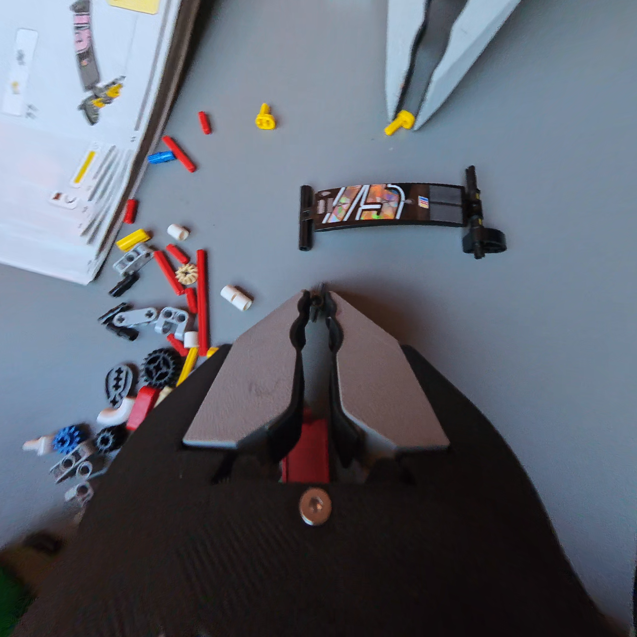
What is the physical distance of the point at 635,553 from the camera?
0.129m

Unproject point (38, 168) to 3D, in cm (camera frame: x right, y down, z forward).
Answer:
(-17.7, -9.5, 17.0)

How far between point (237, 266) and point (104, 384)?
9.9 centimetres

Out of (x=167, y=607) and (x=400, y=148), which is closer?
(x=167, y=607)

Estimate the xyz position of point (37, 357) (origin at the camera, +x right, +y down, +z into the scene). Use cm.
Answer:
(-16.0, 2.2, 15.3)

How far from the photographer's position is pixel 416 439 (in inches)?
2.57

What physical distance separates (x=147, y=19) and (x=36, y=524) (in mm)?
294

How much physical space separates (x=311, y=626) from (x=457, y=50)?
223 mm

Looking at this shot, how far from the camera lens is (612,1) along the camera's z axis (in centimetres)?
18.6

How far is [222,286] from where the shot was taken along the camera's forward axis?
159 millimetres

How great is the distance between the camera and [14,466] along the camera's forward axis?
5.62 inches

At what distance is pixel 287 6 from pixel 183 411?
11.06 inches

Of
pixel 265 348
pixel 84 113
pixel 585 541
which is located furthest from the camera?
pixel 84 113

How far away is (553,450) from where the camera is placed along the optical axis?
13.8cm

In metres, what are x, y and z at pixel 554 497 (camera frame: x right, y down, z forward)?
(0.118, 0.089, 0.134)

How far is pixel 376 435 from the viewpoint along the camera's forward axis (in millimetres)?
66

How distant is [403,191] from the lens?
0.146 metres

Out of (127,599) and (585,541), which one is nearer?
(127,599)

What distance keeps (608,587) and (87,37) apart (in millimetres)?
417

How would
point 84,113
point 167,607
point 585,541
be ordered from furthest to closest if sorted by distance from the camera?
1. point 84,113
2. point 585,541
3. point 167,607

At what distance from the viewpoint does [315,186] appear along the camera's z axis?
0.169 meters

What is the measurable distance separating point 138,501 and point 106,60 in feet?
0.819

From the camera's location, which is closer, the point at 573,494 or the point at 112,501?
the point at 112,501
